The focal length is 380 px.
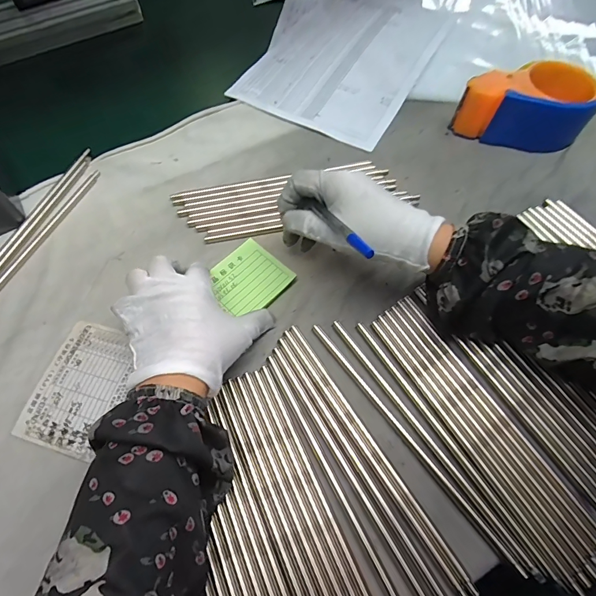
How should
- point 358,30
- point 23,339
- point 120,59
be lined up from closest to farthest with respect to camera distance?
1. point 23,339
2. point 358,30
3. point 120,59

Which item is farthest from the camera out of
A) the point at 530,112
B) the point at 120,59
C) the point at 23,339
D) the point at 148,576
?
the point at 120,59

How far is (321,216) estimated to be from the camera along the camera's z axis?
0.290 m

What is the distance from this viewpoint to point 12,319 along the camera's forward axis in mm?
346

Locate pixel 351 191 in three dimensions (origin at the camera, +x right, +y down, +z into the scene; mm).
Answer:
(39, -78, 278)

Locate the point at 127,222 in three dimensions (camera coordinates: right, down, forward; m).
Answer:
(-0.185, -0.081, 0.400)

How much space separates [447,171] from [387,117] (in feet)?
0.343

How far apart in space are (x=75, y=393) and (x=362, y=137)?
1.335ft

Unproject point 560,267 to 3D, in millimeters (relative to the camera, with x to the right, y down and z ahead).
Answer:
(166, -19, 245)

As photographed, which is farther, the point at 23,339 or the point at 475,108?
the point at 475,108

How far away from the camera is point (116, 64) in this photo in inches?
26.47

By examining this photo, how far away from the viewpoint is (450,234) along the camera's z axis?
0.265m

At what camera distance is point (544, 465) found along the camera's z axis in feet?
0.943

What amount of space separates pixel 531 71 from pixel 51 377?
571 mm

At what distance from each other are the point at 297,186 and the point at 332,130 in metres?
0.201

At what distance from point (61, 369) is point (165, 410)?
16.1 cm

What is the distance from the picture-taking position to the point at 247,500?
0.905 ft

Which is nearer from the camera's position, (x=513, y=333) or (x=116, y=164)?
(x=513, y=333)

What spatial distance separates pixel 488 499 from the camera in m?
0.278

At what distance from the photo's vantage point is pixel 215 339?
26.9 cm

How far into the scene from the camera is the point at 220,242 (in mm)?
390

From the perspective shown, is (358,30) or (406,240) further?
(358,30)

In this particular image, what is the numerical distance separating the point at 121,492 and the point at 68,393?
0.156 meters
